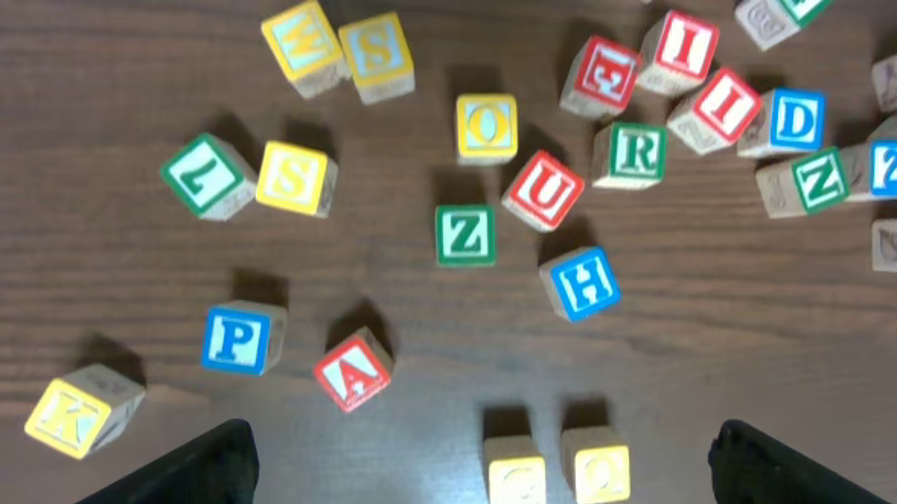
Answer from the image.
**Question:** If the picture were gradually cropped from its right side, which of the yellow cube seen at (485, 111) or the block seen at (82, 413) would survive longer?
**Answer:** The block

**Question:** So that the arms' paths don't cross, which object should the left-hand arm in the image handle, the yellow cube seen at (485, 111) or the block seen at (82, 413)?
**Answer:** The block

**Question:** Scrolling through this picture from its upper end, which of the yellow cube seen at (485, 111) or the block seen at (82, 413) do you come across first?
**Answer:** The yellow cube

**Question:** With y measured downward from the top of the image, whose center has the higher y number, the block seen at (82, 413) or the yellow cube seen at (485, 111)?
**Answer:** The block

